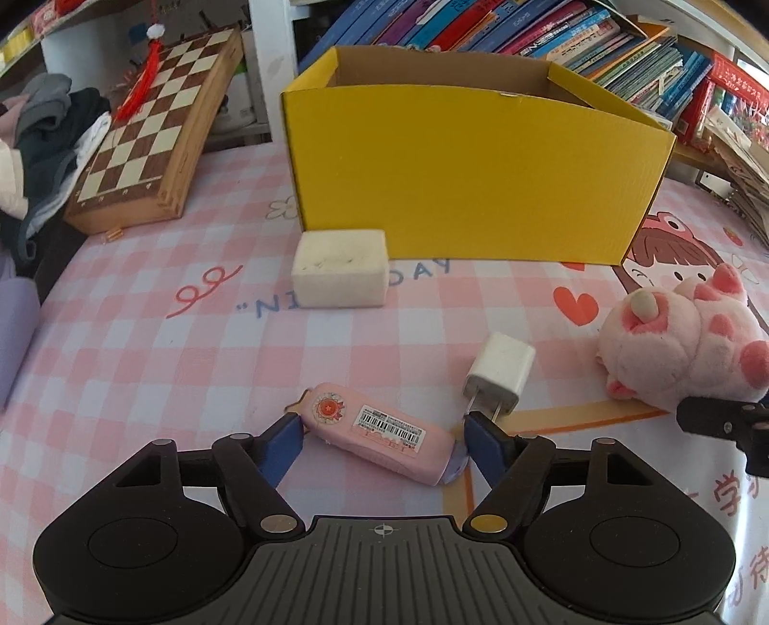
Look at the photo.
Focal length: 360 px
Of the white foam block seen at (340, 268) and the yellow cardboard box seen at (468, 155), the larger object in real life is the yellow cardboard box.
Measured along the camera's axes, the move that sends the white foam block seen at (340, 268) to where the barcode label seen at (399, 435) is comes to 3.0 cm right, 7.8 cm down and 4.7 cm back.
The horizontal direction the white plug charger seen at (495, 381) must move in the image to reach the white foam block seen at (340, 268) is left.
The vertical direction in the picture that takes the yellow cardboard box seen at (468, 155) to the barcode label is down.
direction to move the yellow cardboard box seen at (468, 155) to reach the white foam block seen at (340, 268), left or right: left
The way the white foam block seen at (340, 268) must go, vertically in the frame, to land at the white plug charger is down.
